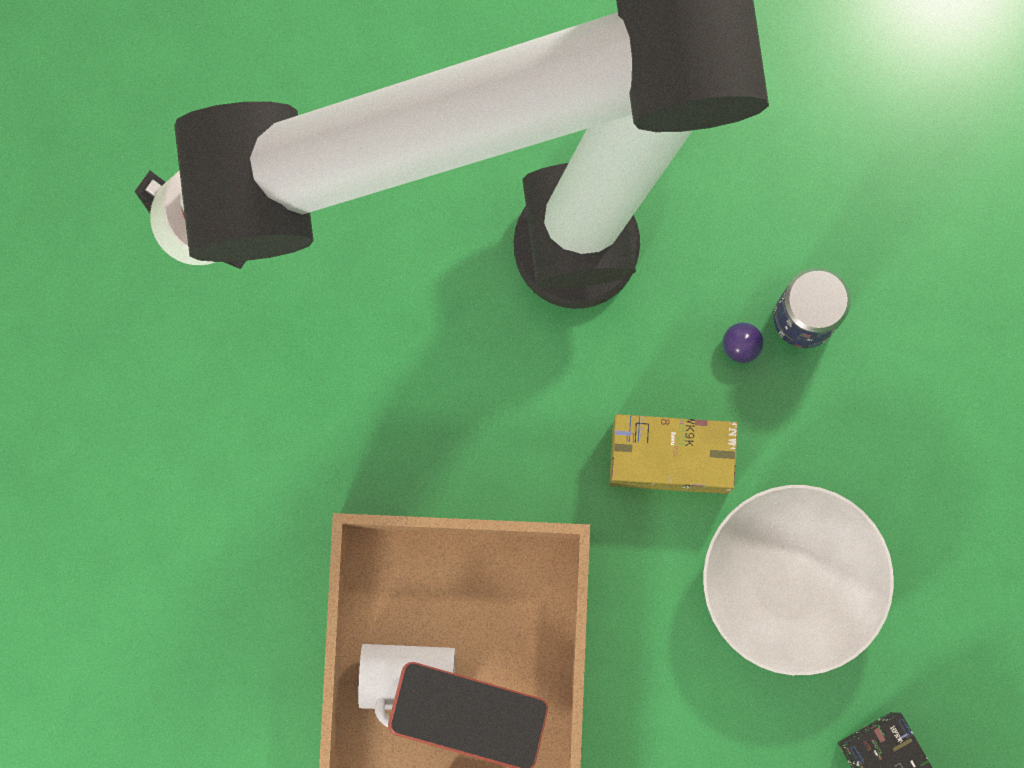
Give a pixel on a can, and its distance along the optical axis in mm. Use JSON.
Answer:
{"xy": [812, 307], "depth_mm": 2472}

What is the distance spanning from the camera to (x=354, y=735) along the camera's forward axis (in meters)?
2.537

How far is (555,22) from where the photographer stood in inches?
103.73

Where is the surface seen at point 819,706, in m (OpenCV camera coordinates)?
(0.317, 0.332, 2.543)

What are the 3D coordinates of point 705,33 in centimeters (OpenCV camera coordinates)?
(13.9, -25.2, 177.5)

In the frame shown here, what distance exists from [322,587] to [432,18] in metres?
0.616

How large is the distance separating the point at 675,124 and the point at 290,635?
916 millimetres

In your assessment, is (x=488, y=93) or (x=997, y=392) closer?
(x=488, y=93)

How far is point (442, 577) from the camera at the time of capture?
8.391 feet

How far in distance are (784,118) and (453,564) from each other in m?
0.588

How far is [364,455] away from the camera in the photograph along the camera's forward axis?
2.577 m

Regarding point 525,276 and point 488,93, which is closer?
point 488,93

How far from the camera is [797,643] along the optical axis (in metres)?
2.537

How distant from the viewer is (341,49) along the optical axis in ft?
8.634

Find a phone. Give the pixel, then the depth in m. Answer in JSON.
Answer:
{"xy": [468, 716], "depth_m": 2.468}

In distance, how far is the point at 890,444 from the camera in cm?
257.7

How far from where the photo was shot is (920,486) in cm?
257.1

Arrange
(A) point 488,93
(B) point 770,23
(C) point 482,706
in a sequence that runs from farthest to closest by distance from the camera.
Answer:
(B) point 770,23
(C) point 482,706
(A) point 488,93

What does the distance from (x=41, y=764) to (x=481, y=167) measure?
2.529 feet
